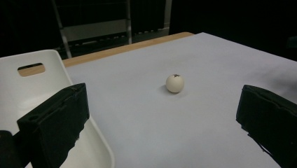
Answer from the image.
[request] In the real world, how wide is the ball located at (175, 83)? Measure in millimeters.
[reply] 38
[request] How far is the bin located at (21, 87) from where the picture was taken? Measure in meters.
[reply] 0.279
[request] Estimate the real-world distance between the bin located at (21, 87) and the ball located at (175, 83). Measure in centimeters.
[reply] 29.4
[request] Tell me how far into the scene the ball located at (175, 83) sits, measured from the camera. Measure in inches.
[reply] 12.5
